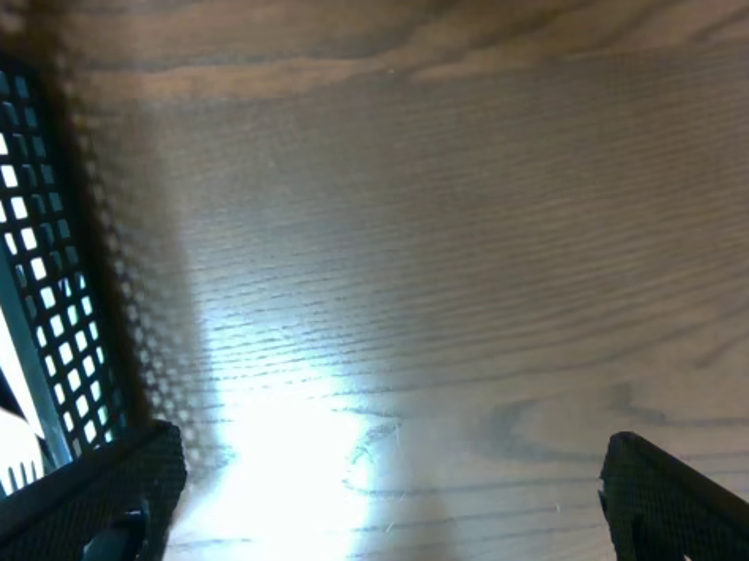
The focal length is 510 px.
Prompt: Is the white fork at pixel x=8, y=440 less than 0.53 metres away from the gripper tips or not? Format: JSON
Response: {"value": true}

